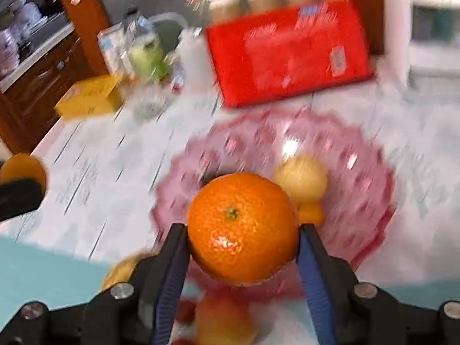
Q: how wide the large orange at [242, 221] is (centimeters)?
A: Roughly 4.0cm
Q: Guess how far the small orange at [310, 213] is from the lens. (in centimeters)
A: Roughly 34.2cm
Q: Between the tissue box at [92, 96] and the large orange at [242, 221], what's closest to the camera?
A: The large orange
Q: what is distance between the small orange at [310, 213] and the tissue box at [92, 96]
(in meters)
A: Roughly 0.558m
